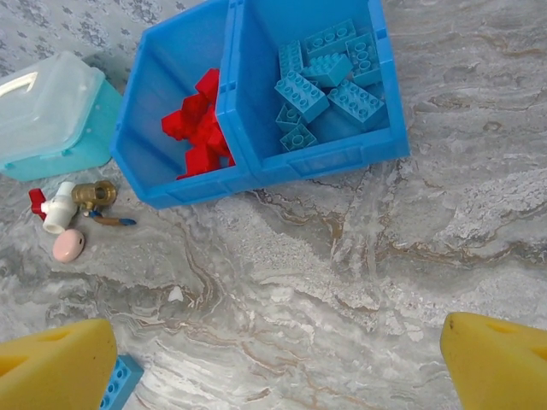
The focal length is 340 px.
- forward reach from the jaw tips to the bin at pixel [332, 159] (cm): 24.1
- hand lateral shift for the bin at pixel [332, 159] (cm; count right as positive): 5.6
